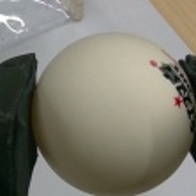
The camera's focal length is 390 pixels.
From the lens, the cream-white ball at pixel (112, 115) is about 0.078 m away.
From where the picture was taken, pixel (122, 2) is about 0.427 m away.
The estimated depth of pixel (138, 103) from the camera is 0.079 m.
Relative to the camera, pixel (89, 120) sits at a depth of 0.079 m.
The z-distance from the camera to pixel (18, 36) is 0.363 m.
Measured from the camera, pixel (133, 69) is 0.082 m away.
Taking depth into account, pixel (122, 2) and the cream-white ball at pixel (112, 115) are 0.368 m apart.
